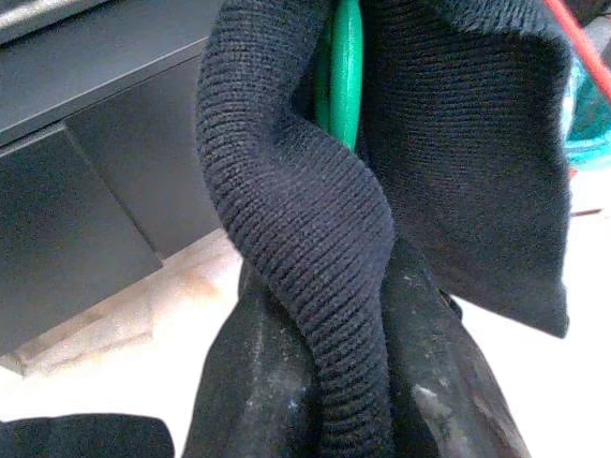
[request] Which is at a greater distance from the camera, the surface at [408, 166] or the surface at [157, 208]?
[reply] the surface at [157, 208]
[request] Work out how far the surface at [276, 60] is from the camera's viewpoint. No need to be exact.
[reply] approximately 63 mm
[request] I want to know how far the surface at [72, 79] is from the surface at [276, 60]. No need to be exact.
[reply] approximately 462 mm
[request] Measure the straight-line distance from the surface at [408, 166] to the surface at [488, 172]. No need to be exact.
[reply] approximately 17 mm
[request] Measured from the camera, is the surface at [72, 79] farther than the surface at [211, 149]? (yes/no)
[reply] yes
[request] Who is nearer to the camera, the surface at [488, 172] or the surface at [228, 30]?
[reply] the surface at [228, 30]
[request] For the log: distance between the surface at [228, 30] and the surface at [157, 208]? No need to be exact.
[reply] approximately 558 mm
